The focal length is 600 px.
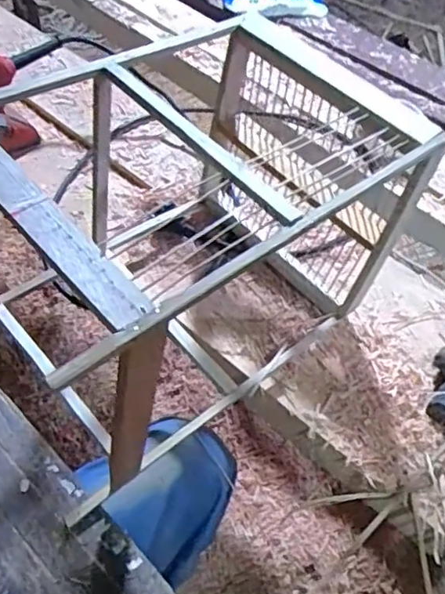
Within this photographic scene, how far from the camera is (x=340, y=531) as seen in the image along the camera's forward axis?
3.029ft

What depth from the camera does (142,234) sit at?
2.146 feet

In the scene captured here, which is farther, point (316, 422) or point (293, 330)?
point (293, 330)

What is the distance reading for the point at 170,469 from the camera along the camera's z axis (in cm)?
54.9

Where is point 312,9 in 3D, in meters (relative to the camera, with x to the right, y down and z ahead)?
(0.157, -0.507, 1.065)

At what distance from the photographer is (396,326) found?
64.1 centimetres

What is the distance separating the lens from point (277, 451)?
1003 millimetres

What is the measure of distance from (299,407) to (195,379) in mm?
446

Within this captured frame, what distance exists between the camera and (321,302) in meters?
0.62

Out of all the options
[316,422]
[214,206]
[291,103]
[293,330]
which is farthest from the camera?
[291,103]

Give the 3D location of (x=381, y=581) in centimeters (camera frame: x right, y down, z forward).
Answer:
(23.7, 42.3, 91.3)

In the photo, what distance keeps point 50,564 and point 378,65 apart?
90.3 cm

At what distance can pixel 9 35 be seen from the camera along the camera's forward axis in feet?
2.94

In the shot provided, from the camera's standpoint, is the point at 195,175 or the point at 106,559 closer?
the point at 106,559

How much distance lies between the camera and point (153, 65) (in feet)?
2.94

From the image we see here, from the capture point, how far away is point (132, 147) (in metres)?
0.76

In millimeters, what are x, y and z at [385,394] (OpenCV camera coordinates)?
(153, 92, 575)

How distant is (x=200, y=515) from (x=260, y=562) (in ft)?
1.20

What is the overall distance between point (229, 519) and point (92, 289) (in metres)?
0.68

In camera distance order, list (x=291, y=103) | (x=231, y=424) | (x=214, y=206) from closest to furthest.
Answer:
(x=214, y=206)
(x=291, y=103)
(x=231, y=424)

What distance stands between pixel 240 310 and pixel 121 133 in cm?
30.5

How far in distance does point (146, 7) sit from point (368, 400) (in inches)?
31.47
